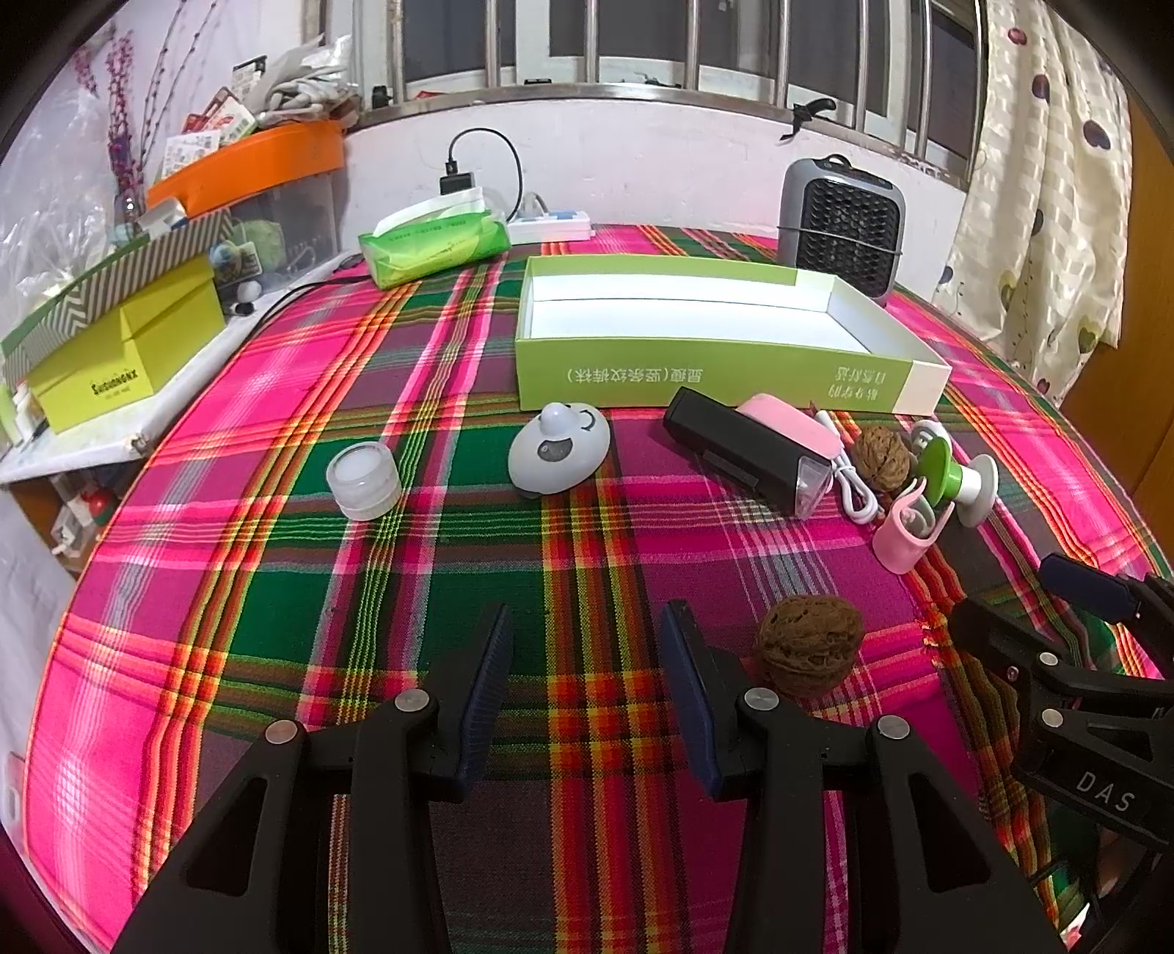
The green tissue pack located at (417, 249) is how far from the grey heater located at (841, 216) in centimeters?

37.6

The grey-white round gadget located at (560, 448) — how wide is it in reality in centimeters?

4.1

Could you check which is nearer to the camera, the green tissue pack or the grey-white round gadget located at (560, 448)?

grey-white round gadget

